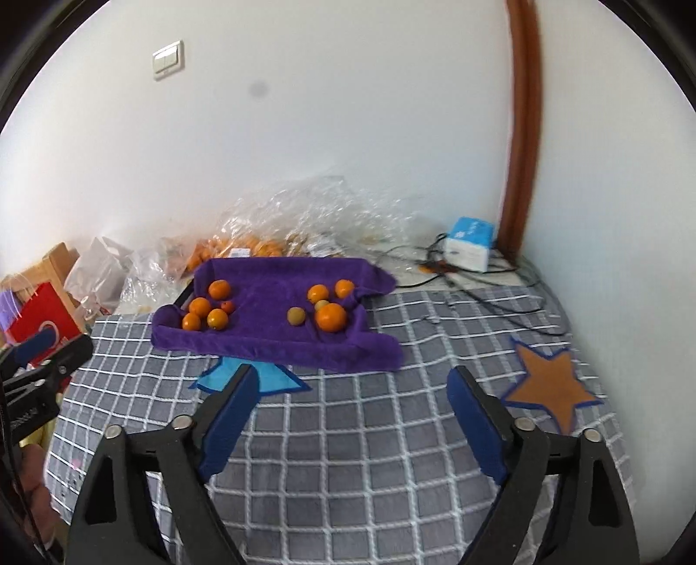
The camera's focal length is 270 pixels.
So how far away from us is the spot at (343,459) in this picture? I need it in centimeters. 24.1
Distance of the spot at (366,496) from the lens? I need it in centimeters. 20.8
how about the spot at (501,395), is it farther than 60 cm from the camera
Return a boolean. False
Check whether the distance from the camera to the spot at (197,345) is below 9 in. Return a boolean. False
